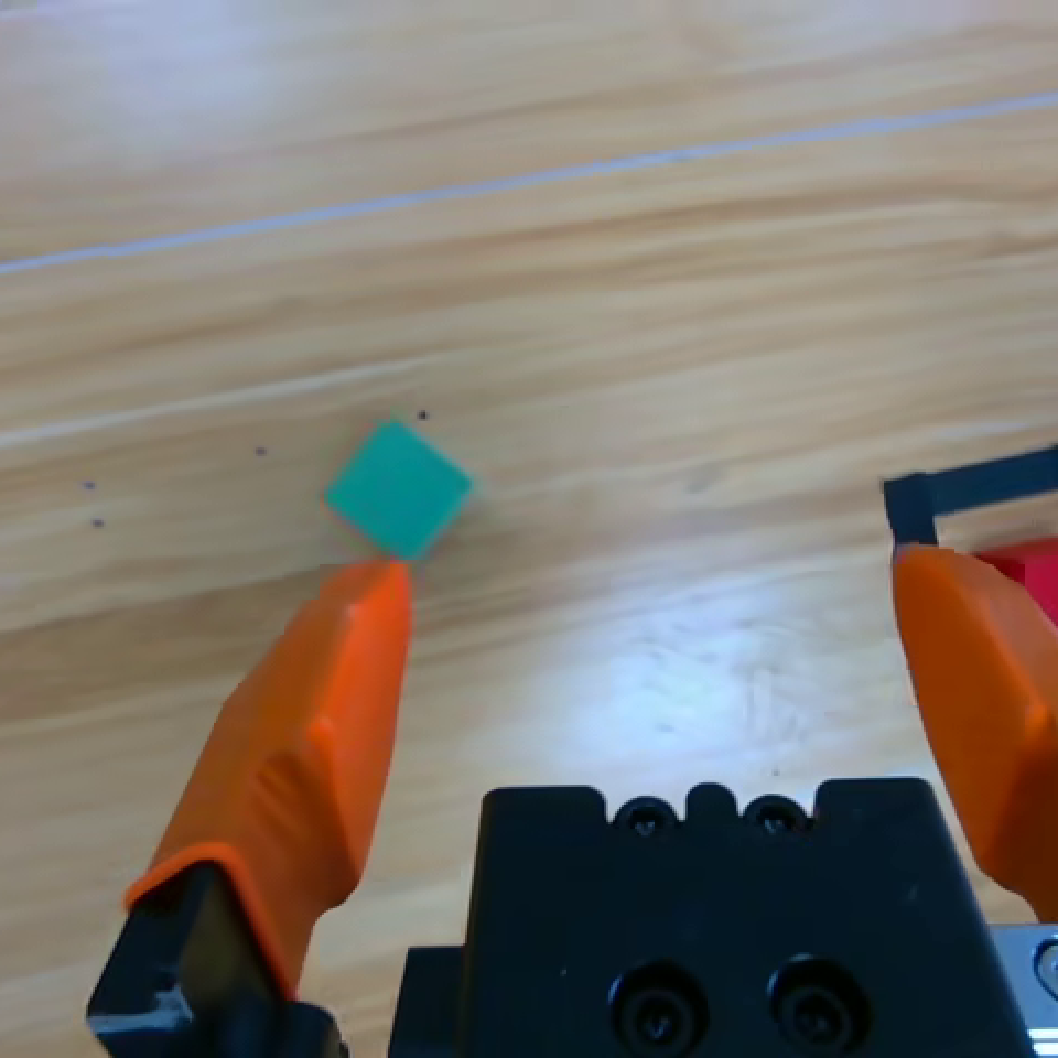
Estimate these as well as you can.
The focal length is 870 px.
measured depth of the green cube (millimeters) ... 322
grip width for the green cube (millimeters) ... 42
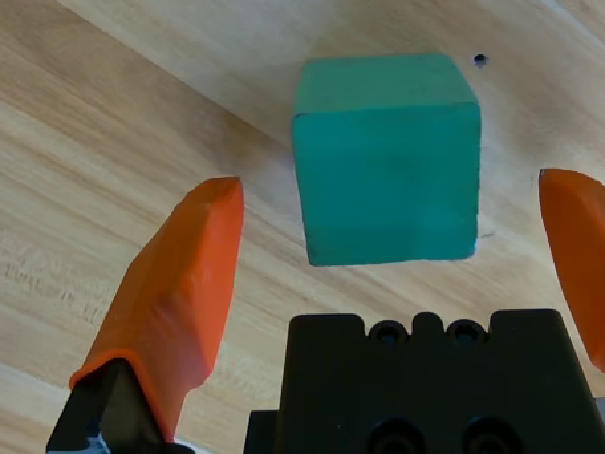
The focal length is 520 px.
measured depth of the green cube (millimeters) ... 111
